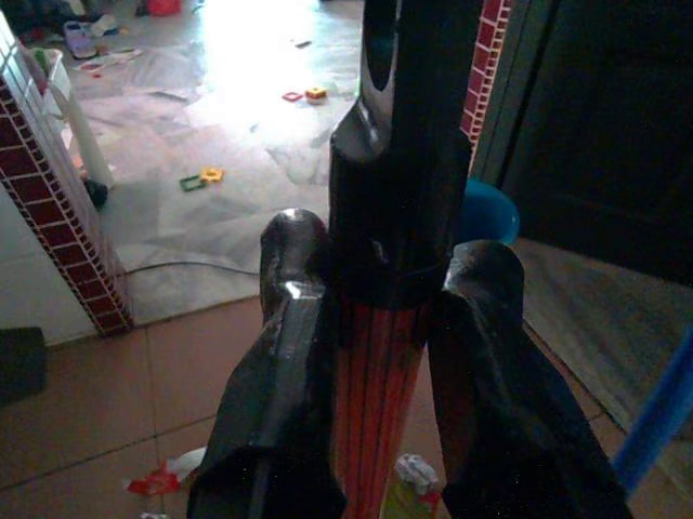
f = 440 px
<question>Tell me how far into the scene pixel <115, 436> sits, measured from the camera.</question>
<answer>around 31.2 in</answer>
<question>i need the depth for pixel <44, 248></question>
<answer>around 29.9 in</answer>
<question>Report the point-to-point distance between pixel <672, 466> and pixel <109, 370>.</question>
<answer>around 41.8 in</answer>
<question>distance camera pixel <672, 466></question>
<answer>around 30.3 in</answer>
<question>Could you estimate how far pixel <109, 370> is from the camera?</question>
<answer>around 34.7 in</answer>
